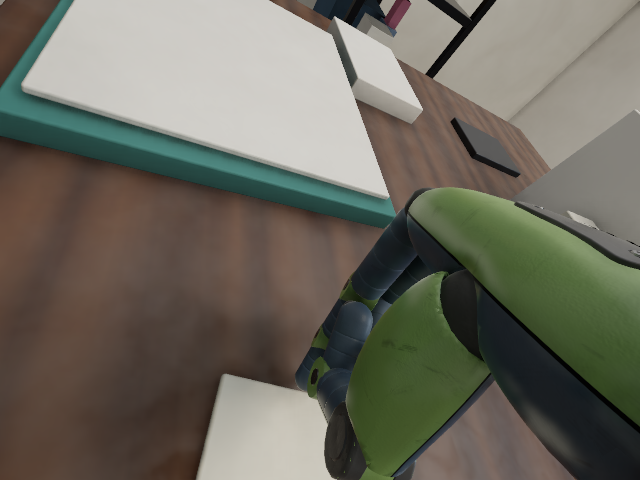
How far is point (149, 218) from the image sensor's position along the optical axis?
0.662ft

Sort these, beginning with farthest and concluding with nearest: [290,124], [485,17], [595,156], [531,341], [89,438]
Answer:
[485,17]
[595,156]
[290,124]
[89,438]
[531,341]

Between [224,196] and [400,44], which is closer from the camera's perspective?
[224,196]

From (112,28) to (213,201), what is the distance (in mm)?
147

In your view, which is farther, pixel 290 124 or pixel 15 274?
pixel 290 124

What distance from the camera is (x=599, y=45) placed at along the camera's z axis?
2171 millimetres

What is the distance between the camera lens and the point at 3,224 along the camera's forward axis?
0.16 m

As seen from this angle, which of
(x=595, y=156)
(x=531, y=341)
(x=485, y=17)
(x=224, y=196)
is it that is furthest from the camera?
(x=485, y=17)

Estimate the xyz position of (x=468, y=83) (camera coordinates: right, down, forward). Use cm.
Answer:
(103.2, -108.8, 231.5)

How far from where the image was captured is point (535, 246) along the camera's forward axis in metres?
0.07

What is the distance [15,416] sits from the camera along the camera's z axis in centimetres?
12.7

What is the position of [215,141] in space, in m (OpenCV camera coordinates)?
(-0.071, -0.067, 0.227)

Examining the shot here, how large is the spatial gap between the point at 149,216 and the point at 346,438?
0.558 feet

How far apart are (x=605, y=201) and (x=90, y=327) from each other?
0.51 metres

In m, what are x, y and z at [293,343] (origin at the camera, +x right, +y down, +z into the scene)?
(-0.016, 0.063, 0.202)

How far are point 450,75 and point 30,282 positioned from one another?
2582 millimetres

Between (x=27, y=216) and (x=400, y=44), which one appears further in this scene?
(x=400, y=44)

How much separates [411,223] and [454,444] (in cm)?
18.6

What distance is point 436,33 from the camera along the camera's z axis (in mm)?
2002

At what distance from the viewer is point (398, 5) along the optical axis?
1250mm

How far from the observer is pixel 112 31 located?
0.24 metres

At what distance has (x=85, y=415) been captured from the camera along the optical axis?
0.14 meters

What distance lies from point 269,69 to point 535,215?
1.010 feet
